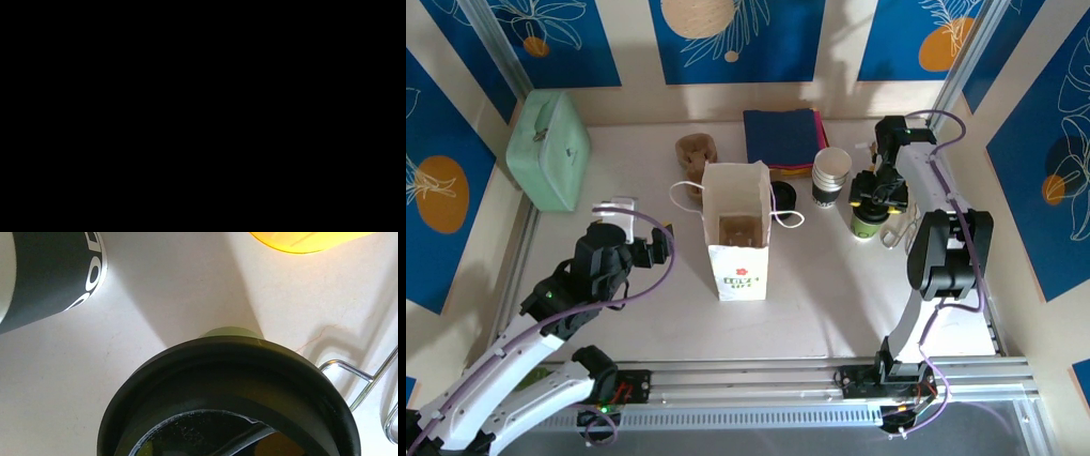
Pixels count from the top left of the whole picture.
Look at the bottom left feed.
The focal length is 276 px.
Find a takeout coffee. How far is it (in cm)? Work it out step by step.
Position in the image: (227, 337)
Edge pixels: (98, 435), (358, 435)
Apparent size = 358 − 98 = 260 px
Physical size ≈ 8.6 cm
Depth = focal length × physical size ÷ apparent size = 276 × 8.6 ÷ 260 = 9.1 cm
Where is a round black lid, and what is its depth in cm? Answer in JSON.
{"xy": [227, 445], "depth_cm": 8.0}
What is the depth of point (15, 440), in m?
0.22
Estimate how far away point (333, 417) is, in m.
0.09
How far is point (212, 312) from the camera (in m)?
0.18
